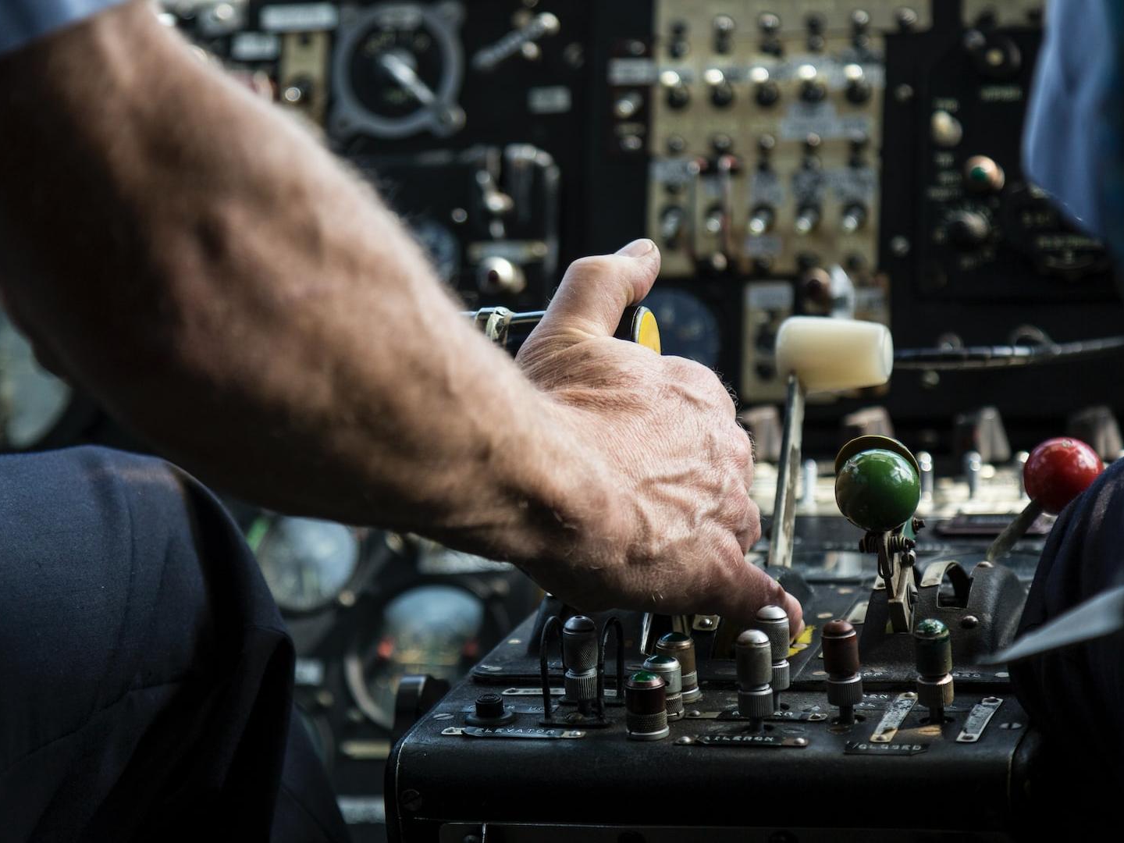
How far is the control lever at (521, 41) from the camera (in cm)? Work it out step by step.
Edges: (475, 70), (557, 18)
Actual span ≈ 20.7 cm
Apparent span = √((557 − 475)² + (70 − 18)²) = 97 px
Focal length ≈ 1470 px
Depth = focal length × actual span / apparent span = 1470 × 20.7 / 97 = 313.7 cm
